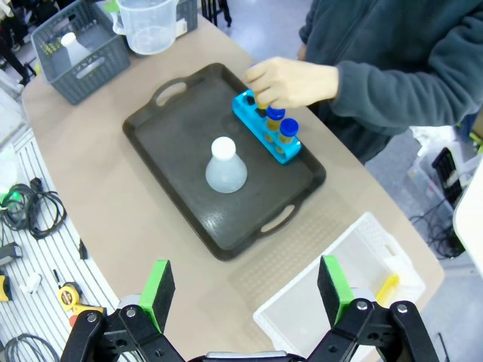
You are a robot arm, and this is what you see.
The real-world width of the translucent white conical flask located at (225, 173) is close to 2.8 in.
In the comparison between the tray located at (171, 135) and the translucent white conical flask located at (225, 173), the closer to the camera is the translucent white conical flask.
